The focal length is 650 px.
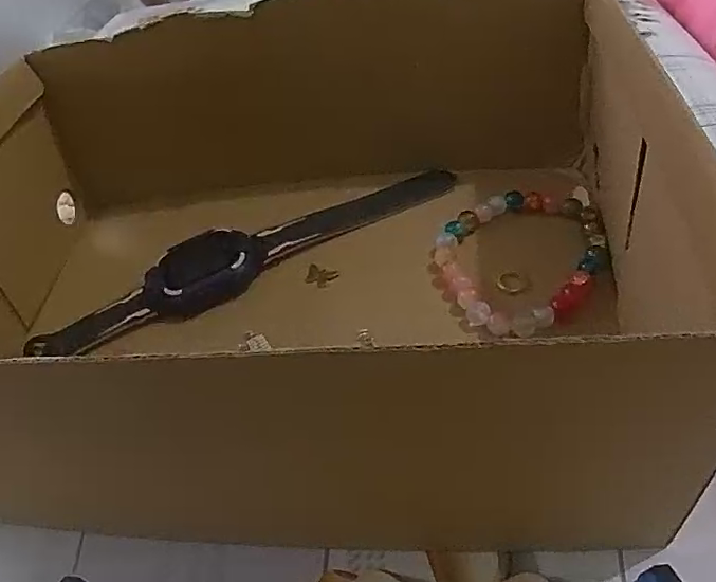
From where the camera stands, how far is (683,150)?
0.165 metres

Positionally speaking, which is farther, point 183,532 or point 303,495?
point 183,532

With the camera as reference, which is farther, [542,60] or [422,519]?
[542,60]

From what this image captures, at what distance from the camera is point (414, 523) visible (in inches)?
7.24

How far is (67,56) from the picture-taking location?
31.4 cm

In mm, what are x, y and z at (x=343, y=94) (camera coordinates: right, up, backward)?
(-8, 104, -334)

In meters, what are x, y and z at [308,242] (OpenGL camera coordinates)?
(-0.024, 0.024, -0.317)

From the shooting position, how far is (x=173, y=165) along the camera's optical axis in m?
0.360

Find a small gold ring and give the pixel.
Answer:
(509,282)

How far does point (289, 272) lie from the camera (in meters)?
0.308

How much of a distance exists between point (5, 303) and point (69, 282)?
0.154ft

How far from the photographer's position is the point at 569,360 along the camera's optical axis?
0.119 meters

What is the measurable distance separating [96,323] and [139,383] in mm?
182

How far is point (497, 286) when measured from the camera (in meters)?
0.278

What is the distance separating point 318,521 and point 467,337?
10.7 centimetres

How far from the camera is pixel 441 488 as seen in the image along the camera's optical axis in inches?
6.46

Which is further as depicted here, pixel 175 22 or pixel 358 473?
pixel 175 22

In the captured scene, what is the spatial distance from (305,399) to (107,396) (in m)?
0.047
